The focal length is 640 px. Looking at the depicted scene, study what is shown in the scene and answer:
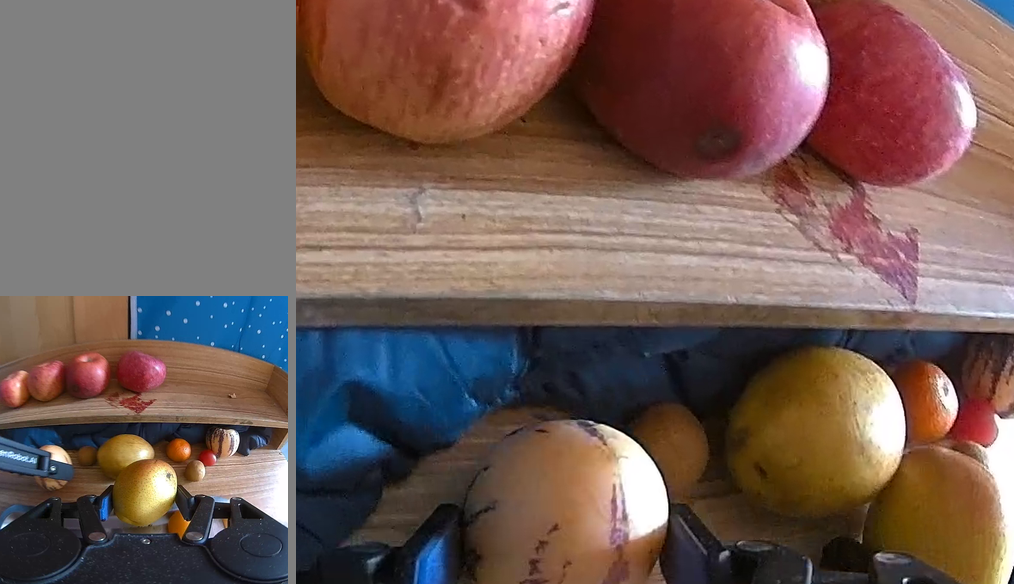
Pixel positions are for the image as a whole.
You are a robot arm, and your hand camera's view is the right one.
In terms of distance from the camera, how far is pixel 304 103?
13.2 centimetres

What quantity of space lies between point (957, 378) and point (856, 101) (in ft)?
0.52

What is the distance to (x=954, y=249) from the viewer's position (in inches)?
8.81

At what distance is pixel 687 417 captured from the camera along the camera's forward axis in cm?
18.4

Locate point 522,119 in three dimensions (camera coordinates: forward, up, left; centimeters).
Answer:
(15.8, 4.5, 3.3)

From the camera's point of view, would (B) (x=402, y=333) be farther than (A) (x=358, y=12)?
Yes

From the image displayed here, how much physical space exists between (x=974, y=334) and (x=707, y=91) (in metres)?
0.20

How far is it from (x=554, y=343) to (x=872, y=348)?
0.432 ft

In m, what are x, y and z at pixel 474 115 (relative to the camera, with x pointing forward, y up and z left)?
(0.125, 0.037, 0.036)

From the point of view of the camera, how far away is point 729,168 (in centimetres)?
15.7

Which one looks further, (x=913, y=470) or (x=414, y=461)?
(x=913, y=470)

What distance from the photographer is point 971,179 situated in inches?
10.58

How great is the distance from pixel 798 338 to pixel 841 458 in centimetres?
4.6

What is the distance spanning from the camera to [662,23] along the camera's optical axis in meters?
0.14

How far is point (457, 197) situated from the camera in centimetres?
13.6

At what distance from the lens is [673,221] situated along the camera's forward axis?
161 mm

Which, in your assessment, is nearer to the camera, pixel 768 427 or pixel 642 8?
pixel 642 8

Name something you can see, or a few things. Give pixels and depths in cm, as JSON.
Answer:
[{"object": "wooden shelf", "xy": [385, 250], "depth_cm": 12.1}]
